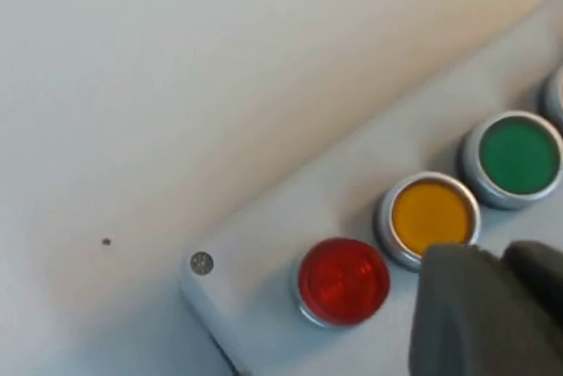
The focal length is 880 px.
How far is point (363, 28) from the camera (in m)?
0.359
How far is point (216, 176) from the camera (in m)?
0.345
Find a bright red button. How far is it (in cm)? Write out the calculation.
Pixel: (344, 279)
Edge pixels: (296, 283), (389, 283)
Span in pixels = 389 − 296 = 93 px
Real span ≈ 2.6 cm
Distance from the camera = focal length × real span ÷ span in pixels = 880 × 2.6 ÷ 93 = 24.6 cm
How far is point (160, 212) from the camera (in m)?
0.343
